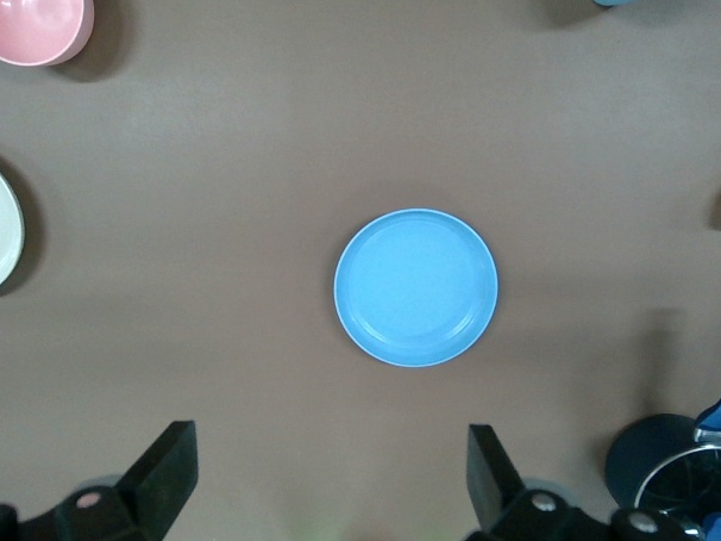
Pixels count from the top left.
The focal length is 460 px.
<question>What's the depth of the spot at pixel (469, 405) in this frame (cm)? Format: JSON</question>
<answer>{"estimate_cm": 61.9}</answer>
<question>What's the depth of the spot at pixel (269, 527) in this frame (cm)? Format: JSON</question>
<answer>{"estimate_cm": 66.6}</answer>
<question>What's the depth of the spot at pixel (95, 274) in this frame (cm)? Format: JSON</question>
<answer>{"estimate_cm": 59.2}</answer>
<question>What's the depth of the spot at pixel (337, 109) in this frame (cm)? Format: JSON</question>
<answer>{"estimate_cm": 54.3}</answer>
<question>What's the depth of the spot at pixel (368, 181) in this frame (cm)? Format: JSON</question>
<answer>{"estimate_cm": 56.0}</answer>
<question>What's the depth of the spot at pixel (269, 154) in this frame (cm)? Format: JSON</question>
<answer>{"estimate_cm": 55.5}</answer>
